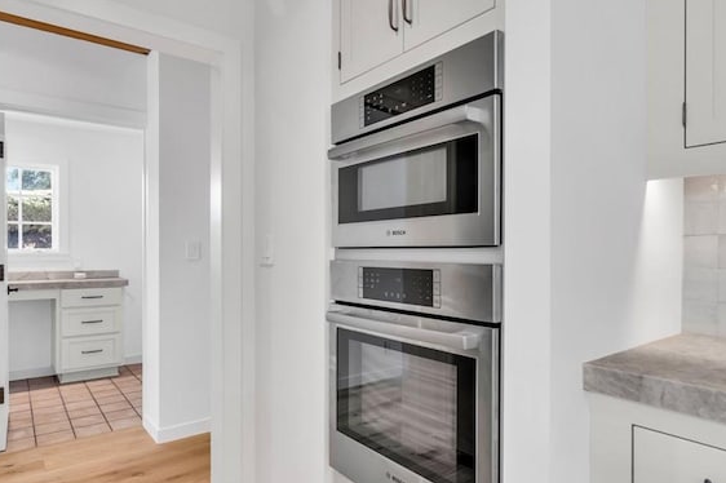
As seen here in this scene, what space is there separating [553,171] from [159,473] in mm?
2585

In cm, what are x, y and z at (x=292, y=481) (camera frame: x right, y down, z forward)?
(-27, 93, 185)

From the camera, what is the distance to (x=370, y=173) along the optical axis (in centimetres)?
149

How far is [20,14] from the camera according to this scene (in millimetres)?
1709

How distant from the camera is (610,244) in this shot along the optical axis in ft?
3.81

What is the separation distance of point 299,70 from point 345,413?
125cm

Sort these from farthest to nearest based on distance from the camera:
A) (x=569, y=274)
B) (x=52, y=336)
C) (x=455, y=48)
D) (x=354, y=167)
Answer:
(x=52, y=336) > (x=354, y=167) > (x=455, y=48) > (x=569, y=274)

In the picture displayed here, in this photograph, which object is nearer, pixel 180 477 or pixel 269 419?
pixel 269 419

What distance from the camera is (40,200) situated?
4.86m

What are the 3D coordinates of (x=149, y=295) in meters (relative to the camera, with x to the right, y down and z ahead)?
(-1.40, 0.35, 3.16)

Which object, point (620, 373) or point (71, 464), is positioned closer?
point (620, 373)

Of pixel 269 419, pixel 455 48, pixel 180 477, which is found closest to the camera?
pixel 455 48

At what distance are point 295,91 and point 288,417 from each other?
4.14ft

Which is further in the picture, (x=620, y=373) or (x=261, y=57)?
(x=261, y=57)

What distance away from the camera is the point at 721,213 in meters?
1.43

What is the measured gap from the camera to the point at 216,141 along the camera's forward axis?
211cm

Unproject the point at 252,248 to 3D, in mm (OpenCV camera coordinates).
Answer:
(-488, 32, 2139)

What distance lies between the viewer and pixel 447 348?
1.17 m

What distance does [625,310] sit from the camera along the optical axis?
4.00 ft

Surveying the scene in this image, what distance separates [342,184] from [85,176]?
14.7 feet

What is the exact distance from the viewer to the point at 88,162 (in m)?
5.06

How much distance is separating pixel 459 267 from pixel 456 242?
0.06 m

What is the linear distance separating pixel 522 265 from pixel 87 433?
10.7ft
